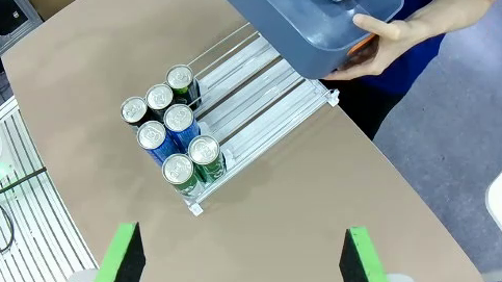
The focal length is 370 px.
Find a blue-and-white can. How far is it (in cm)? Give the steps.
Position in the image: (182, 126)
Endpoints: (170, 133), (194, 118)
Size in pixels = √((194 - 170)² + (133 - 118)²) = 28 px
Real size ≈ 4.8 cm
Depth = focal length × real size / size in pixels = 370 × 4.8 / 28 = 63.4 cm
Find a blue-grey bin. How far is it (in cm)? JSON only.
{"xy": [314, 52], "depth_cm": 47.8}
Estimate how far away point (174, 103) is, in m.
0.676
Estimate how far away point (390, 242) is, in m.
0.661
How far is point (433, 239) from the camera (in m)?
0.654
